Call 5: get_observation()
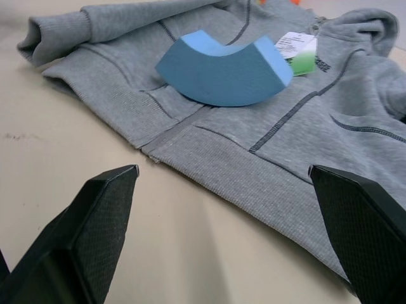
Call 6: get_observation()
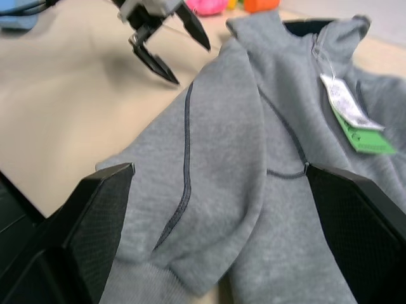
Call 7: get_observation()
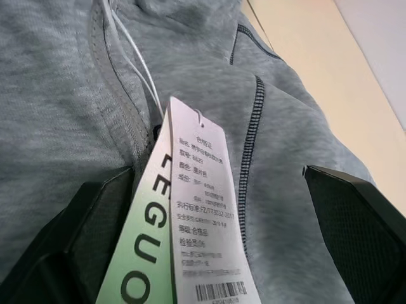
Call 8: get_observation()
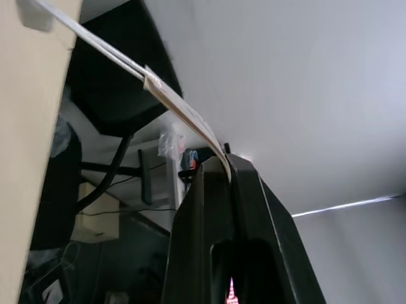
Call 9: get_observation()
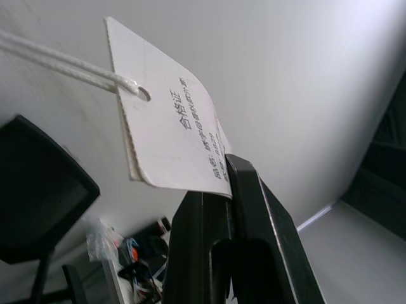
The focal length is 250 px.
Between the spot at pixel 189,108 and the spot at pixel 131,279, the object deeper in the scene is the spot at pixel 131,279.
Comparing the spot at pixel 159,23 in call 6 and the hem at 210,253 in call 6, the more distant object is the spot at pixel 159,23 in call 6.
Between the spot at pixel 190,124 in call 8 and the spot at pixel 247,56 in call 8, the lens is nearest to the spot at pixel 190,124 in call 8.
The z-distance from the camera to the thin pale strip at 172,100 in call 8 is 0.069 m.
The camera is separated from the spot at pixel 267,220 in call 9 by 0.064 m.
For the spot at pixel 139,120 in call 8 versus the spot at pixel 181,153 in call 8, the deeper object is the spot at pixel 181,153 in call 8.
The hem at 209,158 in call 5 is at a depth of 0.187 m.
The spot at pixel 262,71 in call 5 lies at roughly 0.218 m from the camera.
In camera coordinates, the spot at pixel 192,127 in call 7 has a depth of 0.120 m.
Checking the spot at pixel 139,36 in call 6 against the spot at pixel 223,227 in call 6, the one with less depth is the spot at pixel 223,227 in call 6.
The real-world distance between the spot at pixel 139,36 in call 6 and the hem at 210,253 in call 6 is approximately 0.254 m.
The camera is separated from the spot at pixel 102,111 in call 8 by 0.878 m.
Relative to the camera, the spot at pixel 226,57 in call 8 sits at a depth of 0.853 m.
